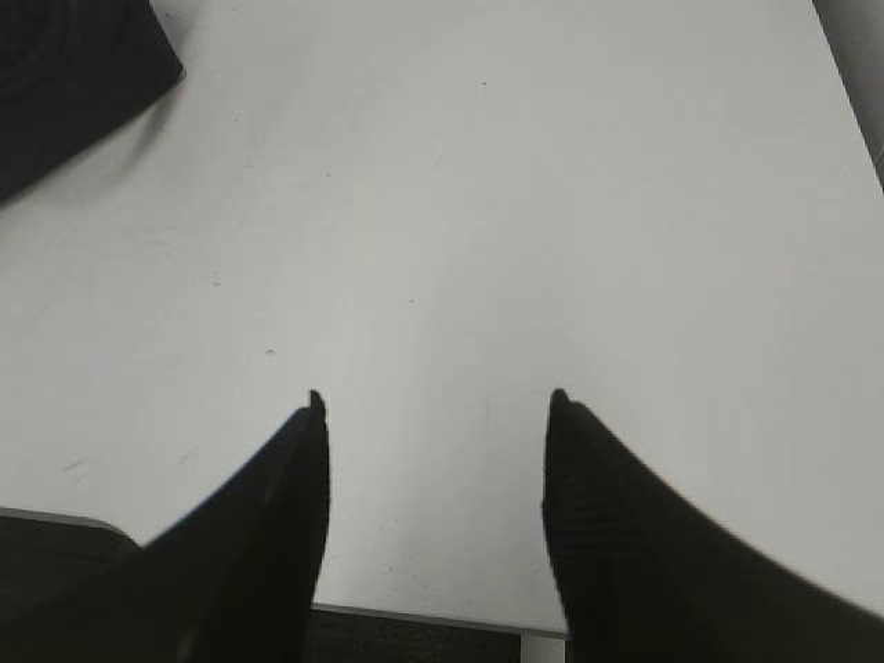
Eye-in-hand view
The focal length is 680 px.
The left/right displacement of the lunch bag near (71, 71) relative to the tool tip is 21 centimetres to the left.
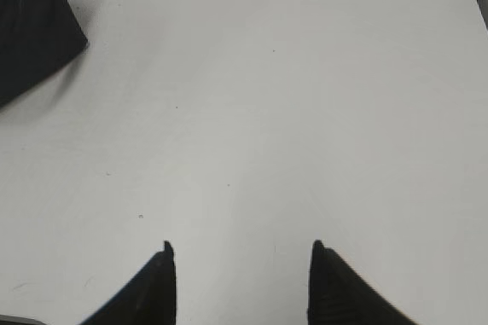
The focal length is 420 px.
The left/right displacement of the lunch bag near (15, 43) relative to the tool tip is 21 centimetres to the left.
